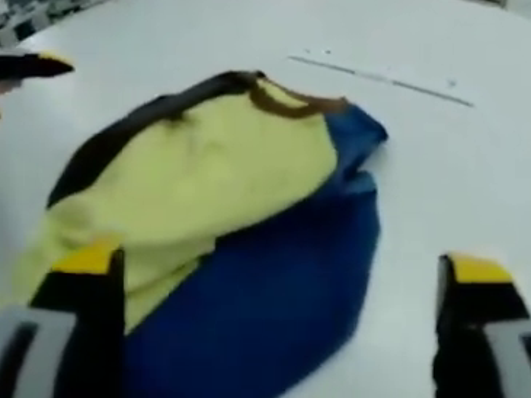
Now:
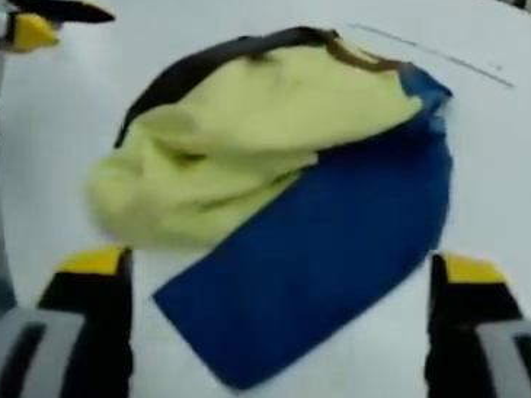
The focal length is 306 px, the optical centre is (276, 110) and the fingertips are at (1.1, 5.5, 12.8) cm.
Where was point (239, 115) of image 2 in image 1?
[141, 201]
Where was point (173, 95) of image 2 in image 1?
[86, 178]
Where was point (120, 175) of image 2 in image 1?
[33, 270]
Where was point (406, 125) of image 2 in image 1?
[320, 192]
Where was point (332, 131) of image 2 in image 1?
[238, 208]
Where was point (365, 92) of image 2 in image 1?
[285, 148]
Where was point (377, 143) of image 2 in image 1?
[287, 216]
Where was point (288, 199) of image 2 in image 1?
[188, 290]
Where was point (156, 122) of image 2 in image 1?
[60, 217]
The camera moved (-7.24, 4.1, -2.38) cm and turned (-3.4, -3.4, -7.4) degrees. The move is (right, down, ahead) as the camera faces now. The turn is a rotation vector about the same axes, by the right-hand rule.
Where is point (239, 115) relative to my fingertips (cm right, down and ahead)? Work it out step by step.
In image 1: (141, 201)
Lens distortion: too large to triangulate
Depth by eye: about 24.5 cm
Right of the camera = (x - centre x) * depth / focal length = (239 - 276) * 24.5 / 306 = -3.0 cm
Down from the camera = (y - centre y) * depth / focal length = (115 - 110) * 24.5 / 306 = 0.4 cm
From the fingertips = (right, down, depth) - fingertips = (-3.0, 0.4, 24.5) - (1.1, 5.5, 12.8) = (-4.1, -5.1, 11.7) cm
Between the fingers? no
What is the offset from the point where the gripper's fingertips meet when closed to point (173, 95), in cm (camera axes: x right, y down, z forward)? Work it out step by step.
In image 1: (86, 178)
Lens distortion: too large to triangulate
Depth by eye: about 30.5 cm
Right of the camera: about -10.6 cm
Down from the camera: about -1.6 cm
From the fingertips = (right, down, depth) - fingertips = (-10.6, -1.6, 30.5) - (1.1, 5.5, 12.8) = (-11.7, -7.1, 17.7) cm
Between the fingers? no
